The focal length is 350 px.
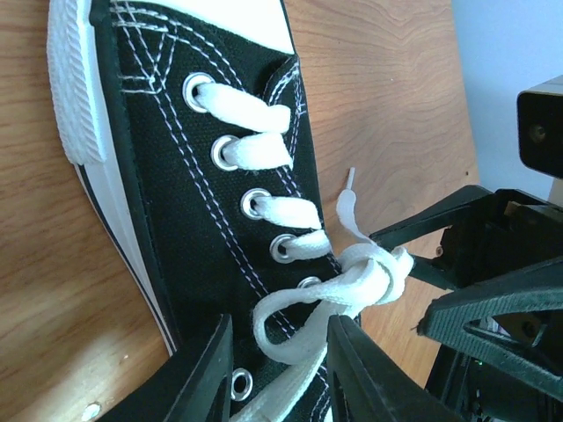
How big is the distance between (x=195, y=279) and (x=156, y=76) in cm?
5.2

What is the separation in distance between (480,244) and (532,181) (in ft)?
1.423

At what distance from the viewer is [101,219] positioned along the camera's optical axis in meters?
0.095

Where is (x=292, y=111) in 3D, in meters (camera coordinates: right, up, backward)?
(0.005, 0.036, -0.123)

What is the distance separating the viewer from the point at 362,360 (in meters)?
0.069

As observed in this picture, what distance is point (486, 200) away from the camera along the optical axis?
0.194 metres

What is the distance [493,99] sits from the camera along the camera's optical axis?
522 millimetres

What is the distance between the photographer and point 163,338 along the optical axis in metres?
0.115

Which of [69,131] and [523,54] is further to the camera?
[523,54]

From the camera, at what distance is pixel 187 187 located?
0.089 meters

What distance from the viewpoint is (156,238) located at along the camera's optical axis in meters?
0.086

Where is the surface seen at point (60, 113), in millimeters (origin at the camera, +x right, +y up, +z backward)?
(-56, 26, -88)

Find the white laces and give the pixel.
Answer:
(256,154)

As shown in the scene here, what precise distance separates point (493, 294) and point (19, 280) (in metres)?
0.160

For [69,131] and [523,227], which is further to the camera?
[523,227]

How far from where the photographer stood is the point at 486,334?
14.7 centimetres

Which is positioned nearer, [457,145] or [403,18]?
[403,18]

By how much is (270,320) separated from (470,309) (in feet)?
0.279
